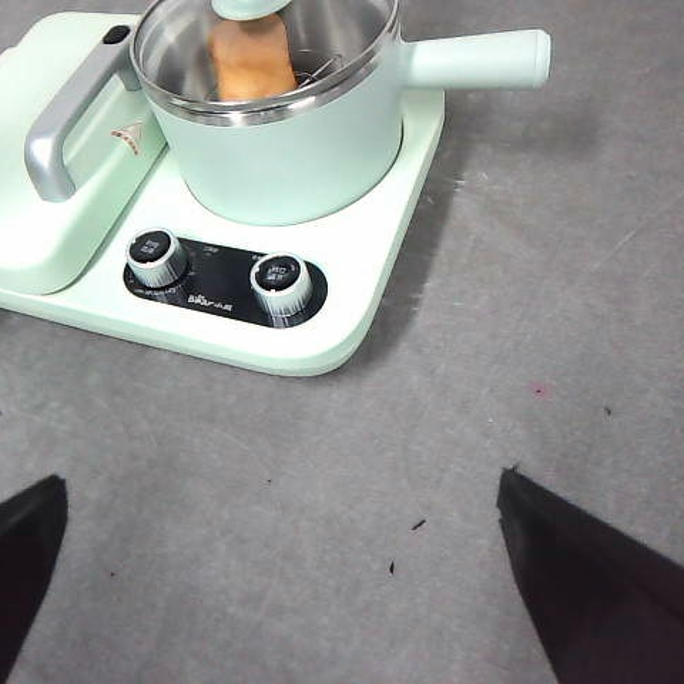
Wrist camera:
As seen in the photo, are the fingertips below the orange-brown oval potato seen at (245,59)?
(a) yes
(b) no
(a)
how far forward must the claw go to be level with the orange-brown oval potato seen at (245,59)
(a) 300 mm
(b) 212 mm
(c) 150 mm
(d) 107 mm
(a)
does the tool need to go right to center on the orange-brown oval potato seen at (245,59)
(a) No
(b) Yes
(a)
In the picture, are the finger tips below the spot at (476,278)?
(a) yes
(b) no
(a)
